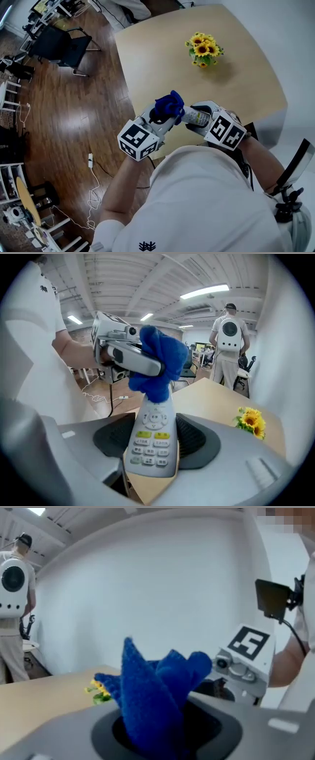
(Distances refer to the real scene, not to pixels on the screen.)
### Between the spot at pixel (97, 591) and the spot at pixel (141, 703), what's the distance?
1374 mm

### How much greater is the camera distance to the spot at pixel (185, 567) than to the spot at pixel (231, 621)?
119 mm

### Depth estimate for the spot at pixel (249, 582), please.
678 mm

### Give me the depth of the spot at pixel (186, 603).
831 mm

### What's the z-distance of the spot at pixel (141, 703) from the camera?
58 mm

